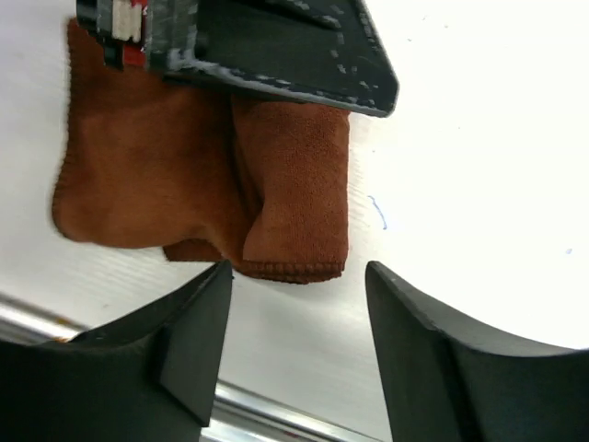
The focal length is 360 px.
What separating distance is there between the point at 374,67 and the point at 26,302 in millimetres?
228

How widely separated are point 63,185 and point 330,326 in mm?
174

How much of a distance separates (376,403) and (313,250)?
12.6cm

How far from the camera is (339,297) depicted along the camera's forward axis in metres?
0.229

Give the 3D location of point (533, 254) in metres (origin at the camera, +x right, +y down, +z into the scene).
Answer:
(0.157, 0.019, 0.244)

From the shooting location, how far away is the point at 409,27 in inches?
9.24

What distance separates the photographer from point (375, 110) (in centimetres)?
12.8

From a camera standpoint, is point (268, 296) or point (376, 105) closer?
point (376, 105)

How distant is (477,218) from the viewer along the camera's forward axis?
23.9cm

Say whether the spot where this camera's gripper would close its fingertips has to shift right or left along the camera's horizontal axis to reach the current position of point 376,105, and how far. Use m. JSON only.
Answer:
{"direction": "right", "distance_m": 0.028}

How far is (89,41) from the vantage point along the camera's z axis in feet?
0.647

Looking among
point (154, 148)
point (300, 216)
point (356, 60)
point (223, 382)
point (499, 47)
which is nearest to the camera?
point (356, 60)

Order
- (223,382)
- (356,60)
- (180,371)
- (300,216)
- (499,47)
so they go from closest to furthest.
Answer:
(180,371) → (356,60) → (300,216) → (223,382) → (499,47)

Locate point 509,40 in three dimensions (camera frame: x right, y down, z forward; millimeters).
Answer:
(141, -126, 242)

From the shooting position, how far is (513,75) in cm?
24.2

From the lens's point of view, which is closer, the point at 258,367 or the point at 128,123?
the point at 128,123

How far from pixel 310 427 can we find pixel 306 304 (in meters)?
0.078

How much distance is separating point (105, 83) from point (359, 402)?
24.4 centimetres

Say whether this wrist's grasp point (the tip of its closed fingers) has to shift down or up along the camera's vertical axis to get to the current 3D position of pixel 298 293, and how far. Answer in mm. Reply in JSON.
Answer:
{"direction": "down", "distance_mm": 24}

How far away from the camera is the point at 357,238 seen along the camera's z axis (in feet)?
0.756

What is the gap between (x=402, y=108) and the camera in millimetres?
234

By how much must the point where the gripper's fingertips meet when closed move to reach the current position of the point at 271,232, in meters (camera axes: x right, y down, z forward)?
(-0.013, -0.015, 0.021)

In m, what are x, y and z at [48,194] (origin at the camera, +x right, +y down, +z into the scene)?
(-0.149, -0.019, 0.211)

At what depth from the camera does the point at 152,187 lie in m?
0.191

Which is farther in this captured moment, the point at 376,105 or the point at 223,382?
the point at 223,382

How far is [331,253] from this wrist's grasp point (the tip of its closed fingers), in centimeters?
3.2
